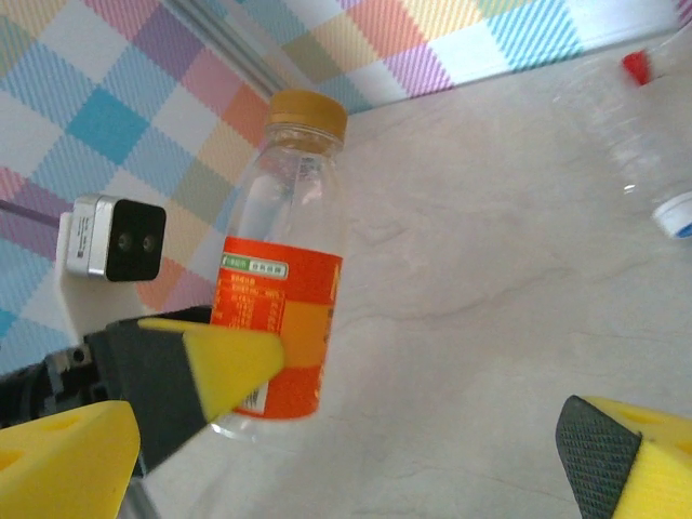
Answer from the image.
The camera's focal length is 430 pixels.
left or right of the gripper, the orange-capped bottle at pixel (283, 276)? left
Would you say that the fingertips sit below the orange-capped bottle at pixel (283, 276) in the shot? yes
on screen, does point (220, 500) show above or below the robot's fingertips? below
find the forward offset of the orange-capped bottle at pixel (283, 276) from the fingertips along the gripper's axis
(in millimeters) approximately 90 mm
